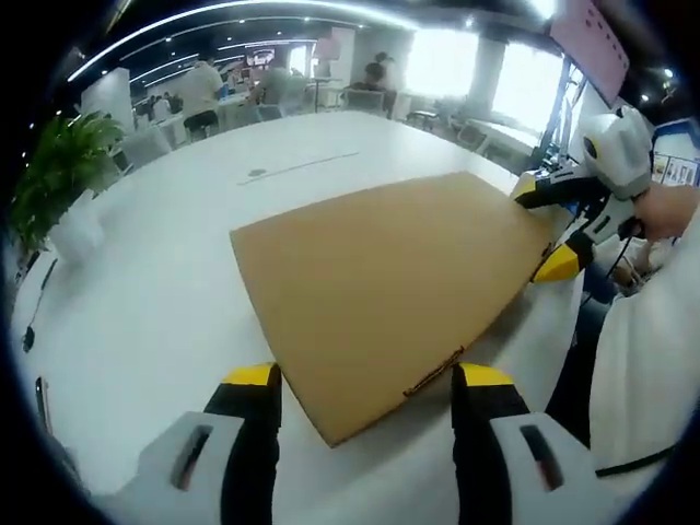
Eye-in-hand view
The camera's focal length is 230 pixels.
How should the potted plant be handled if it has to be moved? Hold the pot, keep it upright
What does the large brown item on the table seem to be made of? Cardboard
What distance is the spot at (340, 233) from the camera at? 14.8 centimeters
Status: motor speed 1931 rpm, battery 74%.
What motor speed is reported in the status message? 1931 rpm
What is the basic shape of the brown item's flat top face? Four-sided, roughly rectangular
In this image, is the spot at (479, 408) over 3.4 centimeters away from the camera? yep
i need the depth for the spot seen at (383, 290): 12.4 centimeters
